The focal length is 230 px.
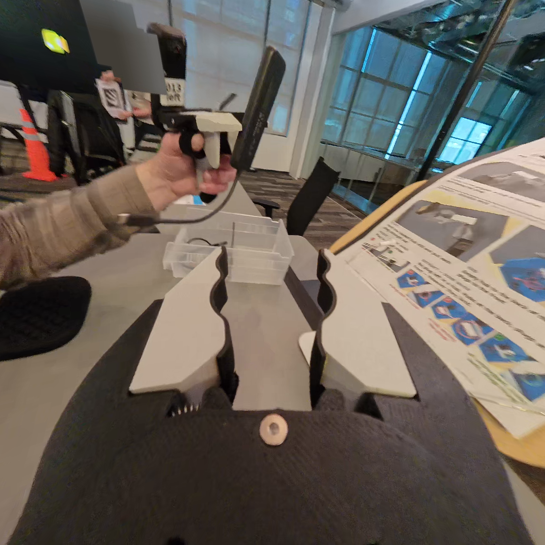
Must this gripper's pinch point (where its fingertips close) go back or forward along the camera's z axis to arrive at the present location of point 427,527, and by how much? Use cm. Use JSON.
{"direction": "back", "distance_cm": 11.5}

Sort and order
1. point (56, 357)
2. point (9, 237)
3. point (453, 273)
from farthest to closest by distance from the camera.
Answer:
point (56, 357) → point (9, 237) → point (453, 273)

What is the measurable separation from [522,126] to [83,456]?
5645 millimetres

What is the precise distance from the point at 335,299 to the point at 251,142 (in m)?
0.251

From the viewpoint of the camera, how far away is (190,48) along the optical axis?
3.735 m

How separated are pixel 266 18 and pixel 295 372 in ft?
18.524

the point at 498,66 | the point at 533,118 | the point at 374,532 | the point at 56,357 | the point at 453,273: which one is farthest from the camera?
the point at 533,118

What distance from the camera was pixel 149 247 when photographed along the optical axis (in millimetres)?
638

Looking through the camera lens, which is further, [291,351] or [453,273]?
[291,351]

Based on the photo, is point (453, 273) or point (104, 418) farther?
point (453, 273)

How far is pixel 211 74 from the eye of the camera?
409.0 cm

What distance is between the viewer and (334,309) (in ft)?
0.287

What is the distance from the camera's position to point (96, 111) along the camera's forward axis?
6.739 feet

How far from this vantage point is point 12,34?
2.242m

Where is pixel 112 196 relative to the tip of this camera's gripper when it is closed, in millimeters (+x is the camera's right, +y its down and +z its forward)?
(-239, -99, 189)

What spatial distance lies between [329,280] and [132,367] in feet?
0.262

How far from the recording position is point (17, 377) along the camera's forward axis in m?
0.319

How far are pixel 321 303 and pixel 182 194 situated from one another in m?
0.342

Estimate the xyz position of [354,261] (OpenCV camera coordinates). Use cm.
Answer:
(13.5, -1.8, 37.4)

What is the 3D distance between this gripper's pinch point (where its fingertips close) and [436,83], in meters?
7.215

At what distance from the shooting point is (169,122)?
0.921ft

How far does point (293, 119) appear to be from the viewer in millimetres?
4858

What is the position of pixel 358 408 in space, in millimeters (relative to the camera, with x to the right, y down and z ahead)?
(25, 39, 65)

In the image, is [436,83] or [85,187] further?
[436,83]

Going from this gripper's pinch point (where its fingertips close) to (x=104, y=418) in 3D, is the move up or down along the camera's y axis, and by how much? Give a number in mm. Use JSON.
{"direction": "down", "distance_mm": 50}

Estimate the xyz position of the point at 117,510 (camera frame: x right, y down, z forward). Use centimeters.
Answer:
(-2.7, 4.1, 3.9)

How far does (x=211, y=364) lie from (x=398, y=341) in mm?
60
